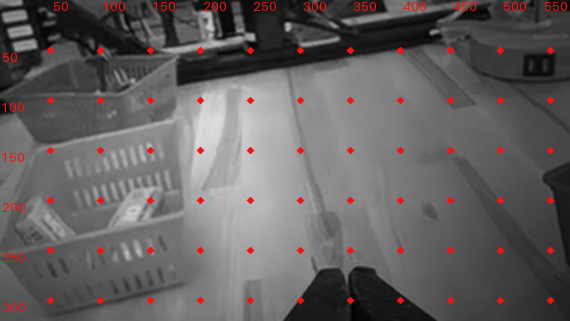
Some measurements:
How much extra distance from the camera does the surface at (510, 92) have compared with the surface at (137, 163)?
91 mm
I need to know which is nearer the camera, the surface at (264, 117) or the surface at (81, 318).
The surface at (81, 318)
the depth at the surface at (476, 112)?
531 mm
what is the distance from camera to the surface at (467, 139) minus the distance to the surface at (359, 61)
-225 mm
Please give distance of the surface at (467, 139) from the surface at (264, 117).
207 mm
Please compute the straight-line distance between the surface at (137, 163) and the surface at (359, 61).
338 mm
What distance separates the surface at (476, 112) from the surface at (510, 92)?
57 mm
